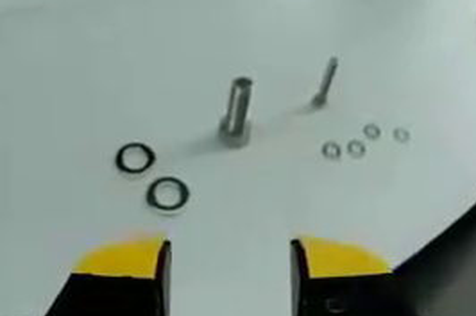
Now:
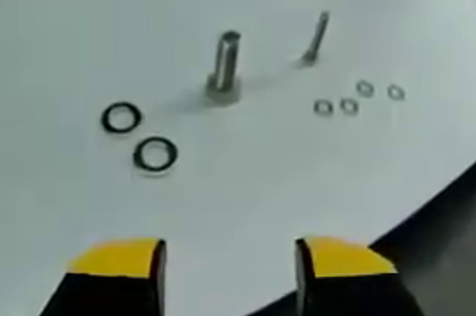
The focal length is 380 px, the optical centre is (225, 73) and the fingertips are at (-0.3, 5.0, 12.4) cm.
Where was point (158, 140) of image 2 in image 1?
[171, 180]
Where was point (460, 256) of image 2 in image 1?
[462, 289]
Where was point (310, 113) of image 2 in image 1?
[318, 155]
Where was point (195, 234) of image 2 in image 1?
[204, 270]
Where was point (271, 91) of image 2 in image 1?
[280, 135]
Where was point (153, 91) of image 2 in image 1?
[166, 133]
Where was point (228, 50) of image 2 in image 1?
[240, 96]
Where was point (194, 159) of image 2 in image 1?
[205, 200]
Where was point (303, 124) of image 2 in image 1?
[311, 166]
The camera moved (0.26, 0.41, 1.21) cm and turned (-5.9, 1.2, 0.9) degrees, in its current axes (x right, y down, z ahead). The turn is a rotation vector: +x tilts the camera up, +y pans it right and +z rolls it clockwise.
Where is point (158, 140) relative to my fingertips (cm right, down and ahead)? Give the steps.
Same point in image 1: (171, 180)
Lens distortion: small
With the camera's turn undone = (171, 180) rotated by (5.9, -1.2, -0.9) degrees = (166, 140)
Parallax in x = 166 - 158 = 8 px, too small to triangulate
Depth by eye: about 30.6 cm
Right of the camera = (x - centre x) * depth / focal length = (158 - 225) * 30.6 / 380 = -5.4 cm
Down from the camera = (y - centre y) * depth / focal length = (140 - 73) * 30.6 / 380 = 5.4 cm
From the fingertips = (right, down, depth) - fingertips = (-5.4, 5.4, 30.6) - (-0.3, 5.0, 12.4) = (-5.1, 0.4, 18.2) cm
If I closed now, would that point be between the fingertips? no
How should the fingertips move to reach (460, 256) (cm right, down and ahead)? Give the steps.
Same point in image 1: (462, 289)
Lens distortion: too large to triangulate
Depth by eye: about 25.1 cm
Right of the camera: about 20.1 cm
Down from the camera: about 15.6 cm
From the fingertips = (right, down, depth) - fingertips = (20.1, 15.6, 25.1) - (-0.3, 5.0, 12.4) = (20.4, 10.6, 12.7) cm
If I closed now, would that point be between the fingertips? no
